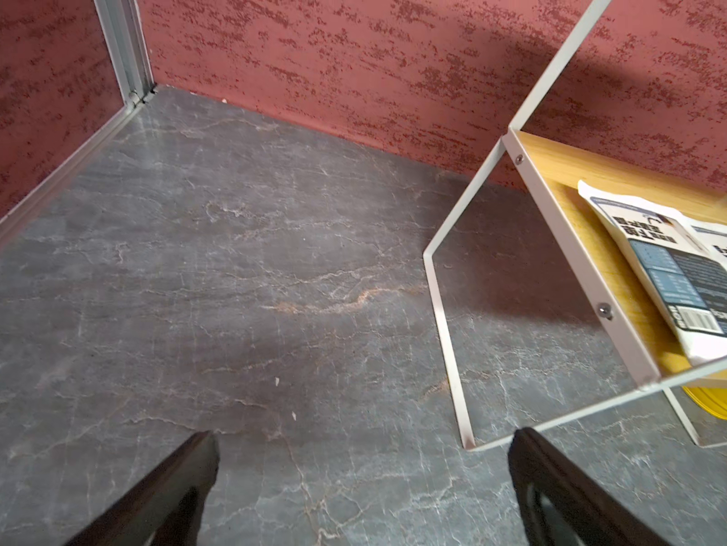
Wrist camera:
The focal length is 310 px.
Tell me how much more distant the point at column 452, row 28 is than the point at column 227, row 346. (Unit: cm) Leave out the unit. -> 14.0
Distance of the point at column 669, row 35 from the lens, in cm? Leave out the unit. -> 39.0
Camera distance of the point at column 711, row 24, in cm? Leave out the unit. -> 38.0
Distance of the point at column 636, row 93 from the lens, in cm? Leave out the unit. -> 44.2
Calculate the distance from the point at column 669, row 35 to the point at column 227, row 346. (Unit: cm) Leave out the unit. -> 62.5
